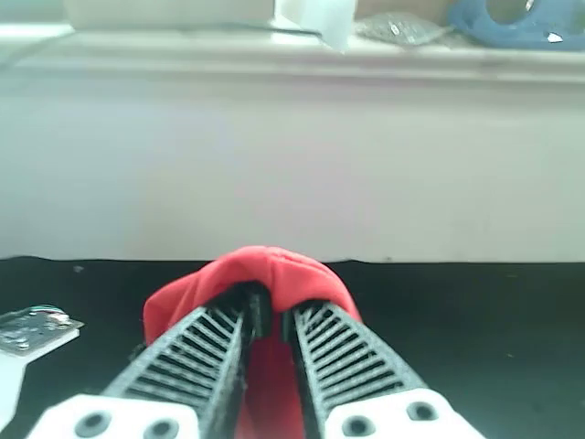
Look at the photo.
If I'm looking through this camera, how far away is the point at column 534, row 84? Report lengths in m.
Looks like 0.416 m.
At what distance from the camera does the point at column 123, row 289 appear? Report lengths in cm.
51.4 cm, roughly.
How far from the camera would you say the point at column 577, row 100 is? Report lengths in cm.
42.3 cm or so.
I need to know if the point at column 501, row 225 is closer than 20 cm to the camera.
No
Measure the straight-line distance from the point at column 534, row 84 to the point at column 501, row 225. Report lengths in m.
I'd say 0.172 m.
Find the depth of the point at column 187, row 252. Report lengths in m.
Depth: 0.537 m.
